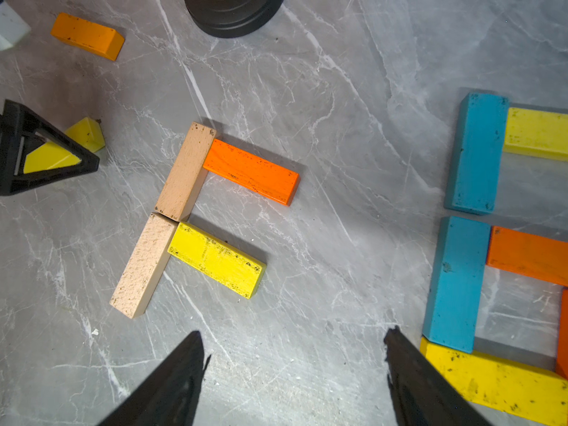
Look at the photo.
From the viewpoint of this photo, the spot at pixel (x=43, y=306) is 10.7 inches away.
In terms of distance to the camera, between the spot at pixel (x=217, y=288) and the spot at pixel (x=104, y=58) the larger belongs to the spot at pixel (x=104, y=58).
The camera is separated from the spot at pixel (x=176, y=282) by 9.5 inches.
